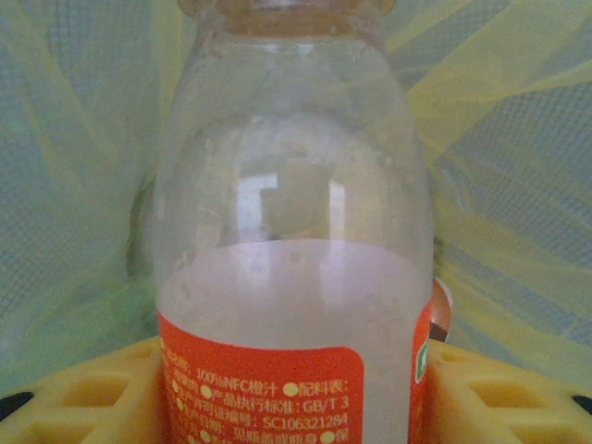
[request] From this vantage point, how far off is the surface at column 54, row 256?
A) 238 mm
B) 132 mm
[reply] A) 238 mm
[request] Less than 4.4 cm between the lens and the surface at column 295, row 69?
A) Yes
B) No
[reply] B) No
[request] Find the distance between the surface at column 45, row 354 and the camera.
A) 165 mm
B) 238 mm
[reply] B) 238 mm
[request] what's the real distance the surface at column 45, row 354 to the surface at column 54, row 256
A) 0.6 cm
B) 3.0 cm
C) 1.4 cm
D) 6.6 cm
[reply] D) 6.6 cm
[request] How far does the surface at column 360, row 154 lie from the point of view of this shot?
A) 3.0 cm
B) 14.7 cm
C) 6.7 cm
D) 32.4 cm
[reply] C) 6.7 cm
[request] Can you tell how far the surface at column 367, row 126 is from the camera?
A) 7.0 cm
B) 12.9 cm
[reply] A) 7.0 cm
